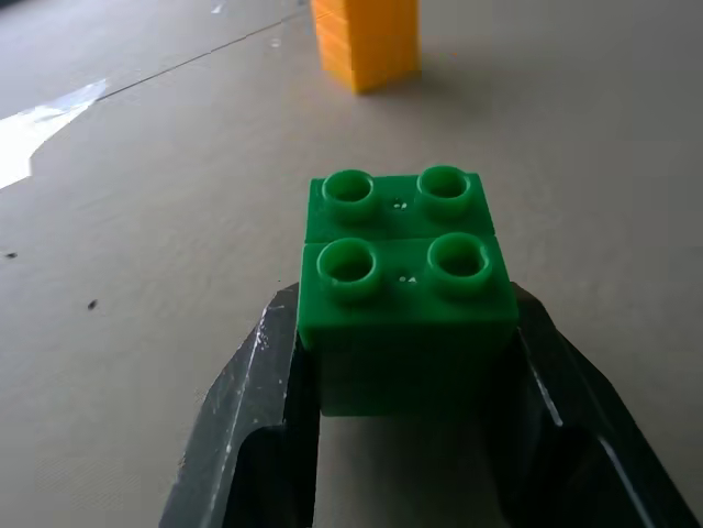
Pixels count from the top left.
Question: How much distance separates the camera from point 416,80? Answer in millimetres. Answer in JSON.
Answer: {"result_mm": 171}

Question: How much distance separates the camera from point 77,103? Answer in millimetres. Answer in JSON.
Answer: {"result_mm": 196}

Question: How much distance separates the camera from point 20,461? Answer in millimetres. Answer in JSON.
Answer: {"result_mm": 90}

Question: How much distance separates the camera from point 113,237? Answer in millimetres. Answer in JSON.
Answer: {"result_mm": 135}

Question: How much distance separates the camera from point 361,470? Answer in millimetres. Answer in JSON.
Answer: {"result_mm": 73}

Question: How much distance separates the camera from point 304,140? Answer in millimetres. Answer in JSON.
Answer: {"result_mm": 152}

